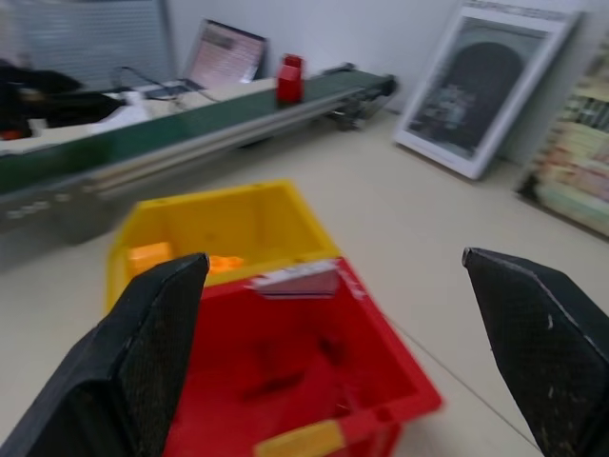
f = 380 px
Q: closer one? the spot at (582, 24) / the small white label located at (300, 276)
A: The small white label located at (300, 276).
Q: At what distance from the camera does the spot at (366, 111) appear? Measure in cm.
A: Approx. 70.2 centimetres.
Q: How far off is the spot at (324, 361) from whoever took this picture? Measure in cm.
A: Approx. 25.4 centimetres.
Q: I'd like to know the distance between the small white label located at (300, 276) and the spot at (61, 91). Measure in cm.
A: Approx. 32.9 centimetres.
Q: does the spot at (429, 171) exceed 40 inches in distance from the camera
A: No.
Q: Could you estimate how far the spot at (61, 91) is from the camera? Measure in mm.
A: Approx. 385 millimetres.
